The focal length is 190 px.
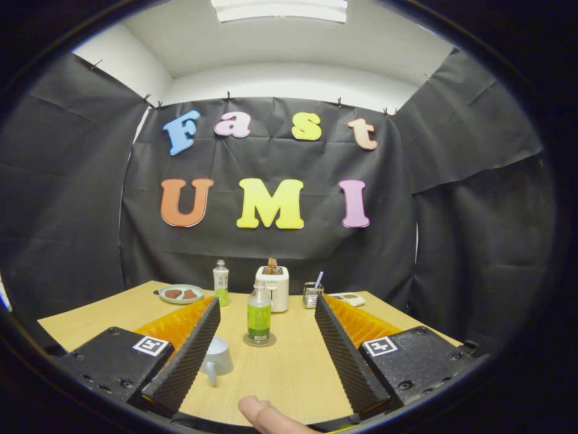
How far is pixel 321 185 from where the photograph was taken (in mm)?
1024

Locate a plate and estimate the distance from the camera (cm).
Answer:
(180, 294), 64.8 cm

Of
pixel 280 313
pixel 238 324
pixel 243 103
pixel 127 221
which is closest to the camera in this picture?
pixel 238 324

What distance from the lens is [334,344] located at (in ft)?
0.293

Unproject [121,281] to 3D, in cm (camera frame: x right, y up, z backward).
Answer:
(-92.4, -41.1, -71.3)

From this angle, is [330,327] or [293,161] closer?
[330,327]

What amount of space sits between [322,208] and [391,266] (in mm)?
545

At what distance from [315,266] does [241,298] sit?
0.403 metres

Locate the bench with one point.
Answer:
(296,374)

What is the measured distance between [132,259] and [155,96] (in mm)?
1360

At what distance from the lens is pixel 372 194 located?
39.86 inches

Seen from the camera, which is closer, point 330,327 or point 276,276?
point 330,327

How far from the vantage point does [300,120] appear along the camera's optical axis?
3.551ft

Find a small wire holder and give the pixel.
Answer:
(312, 294)

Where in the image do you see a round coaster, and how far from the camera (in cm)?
(260,340), 41.3 cm

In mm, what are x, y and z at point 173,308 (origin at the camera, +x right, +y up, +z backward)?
(-409, -379, -531)

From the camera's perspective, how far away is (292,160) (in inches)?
40.73

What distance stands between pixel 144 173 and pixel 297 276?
3.507 ft

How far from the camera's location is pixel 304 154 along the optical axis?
1049mm

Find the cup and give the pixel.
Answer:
(218,357)

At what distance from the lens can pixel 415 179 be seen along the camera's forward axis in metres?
0.972

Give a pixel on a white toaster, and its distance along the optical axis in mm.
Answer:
(275, 287), 636 mm

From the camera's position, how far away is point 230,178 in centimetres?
96.1
